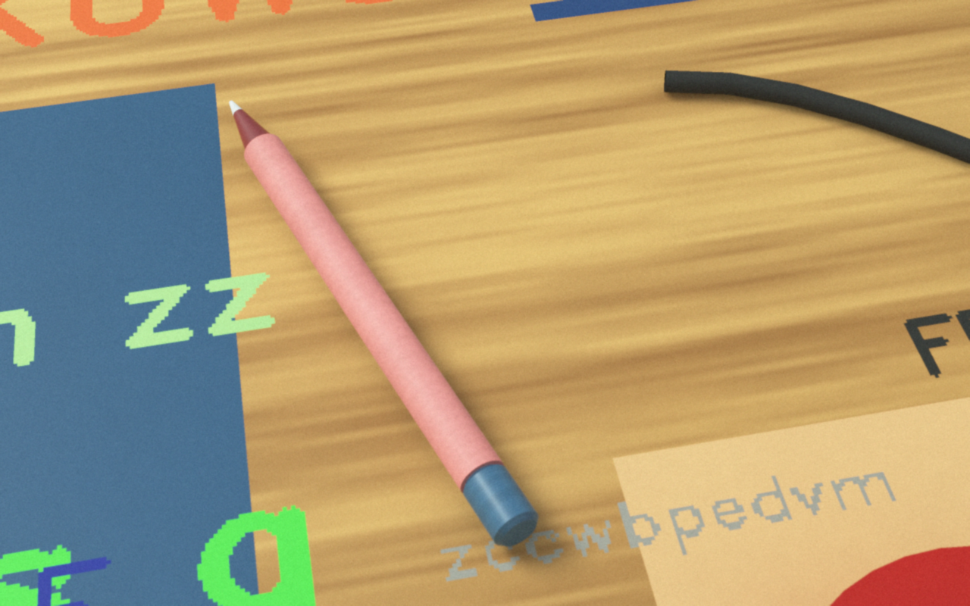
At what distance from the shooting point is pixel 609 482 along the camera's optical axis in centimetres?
22.9

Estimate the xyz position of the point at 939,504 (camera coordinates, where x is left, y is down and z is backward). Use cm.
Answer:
(-7.9, 3.5, -22.5)

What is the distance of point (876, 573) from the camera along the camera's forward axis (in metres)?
0.196

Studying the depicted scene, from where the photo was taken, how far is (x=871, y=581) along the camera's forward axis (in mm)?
195

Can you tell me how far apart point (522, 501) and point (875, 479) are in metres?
0.064

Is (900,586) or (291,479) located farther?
(291,479)

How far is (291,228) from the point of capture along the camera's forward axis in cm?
26.3

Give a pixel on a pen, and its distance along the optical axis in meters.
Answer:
(390, 340), 0.239 meters

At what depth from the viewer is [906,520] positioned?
22.3 centimetres

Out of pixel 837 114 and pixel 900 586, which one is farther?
pixel 837 114

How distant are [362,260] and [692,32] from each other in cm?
10.8

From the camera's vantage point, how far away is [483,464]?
0.728ft

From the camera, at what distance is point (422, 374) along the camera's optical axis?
9.21 inches

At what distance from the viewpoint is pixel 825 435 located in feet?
0.771

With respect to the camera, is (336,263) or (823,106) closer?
(336,263)

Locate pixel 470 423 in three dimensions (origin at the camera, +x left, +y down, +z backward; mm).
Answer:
(2, 21, -228)

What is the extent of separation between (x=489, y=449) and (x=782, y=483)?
0.172ft

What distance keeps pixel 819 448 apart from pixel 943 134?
8.6 centimetres
